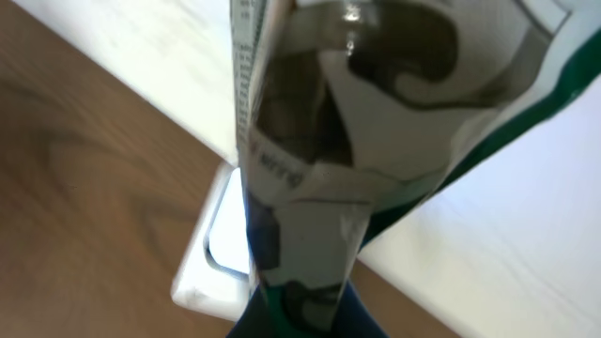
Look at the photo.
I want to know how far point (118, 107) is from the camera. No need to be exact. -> 13 in, roughly.
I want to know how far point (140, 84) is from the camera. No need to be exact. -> 14 in, roughly.
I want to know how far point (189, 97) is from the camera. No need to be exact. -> 13 in, roughly.
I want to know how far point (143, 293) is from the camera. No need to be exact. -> 11 in, roughly.
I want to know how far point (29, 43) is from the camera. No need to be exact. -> 13 in, roughly.
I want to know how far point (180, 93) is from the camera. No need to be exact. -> 13 in, roughly.
